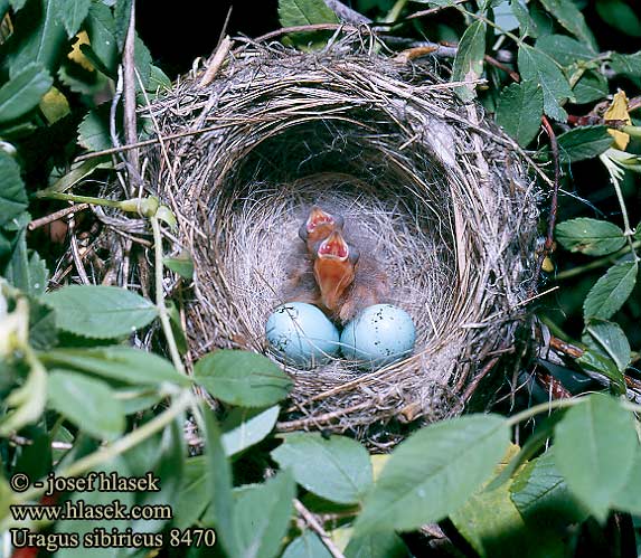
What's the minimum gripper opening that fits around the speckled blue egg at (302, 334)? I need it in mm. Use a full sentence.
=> The width across the speckled blue egg at (302, 334) works out to 15mm.
